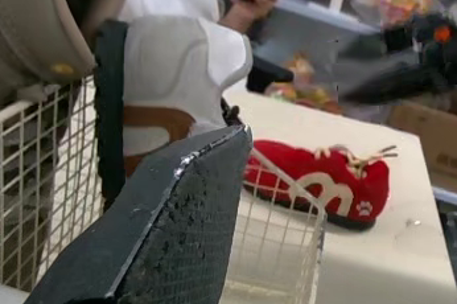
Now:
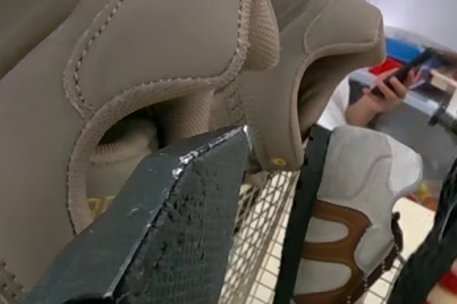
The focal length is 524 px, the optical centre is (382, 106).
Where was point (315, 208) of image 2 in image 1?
[124, 116]
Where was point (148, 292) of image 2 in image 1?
on the gripper
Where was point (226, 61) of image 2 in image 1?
moved
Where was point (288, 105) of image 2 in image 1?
out of view
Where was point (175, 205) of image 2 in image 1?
on the gripper
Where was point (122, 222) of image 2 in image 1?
on the gripper
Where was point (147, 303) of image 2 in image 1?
on the gripper
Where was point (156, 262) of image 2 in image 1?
on the gripper
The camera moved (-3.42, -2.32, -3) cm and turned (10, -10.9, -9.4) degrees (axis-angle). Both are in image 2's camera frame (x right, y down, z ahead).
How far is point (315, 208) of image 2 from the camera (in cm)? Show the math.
In image 1: (124, 116)
Lens distortion: small
With the camera's turn undone = (124, 116) rotated by (-10, 10.9, 9.4) degrees = (231, 172)
Shift in x = 231 − 315 = -84 px
Pixels from centre = 231 − 382 = -151 px
Depth = (focal length × move right − pixels from centre × move ahead) ÷ shift = (524 × (-3.42) − (-151) × (-3)) ÷ (-84) = (-1792.08 − 453) ÷ (-84) = -2245.08 ÷ (-84) = 26.7 cm
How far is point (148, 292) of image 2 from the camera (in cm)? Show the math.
In image 1: it moves with the camera, so can't triangulate
Estimated depth ≈ 6.2 cm
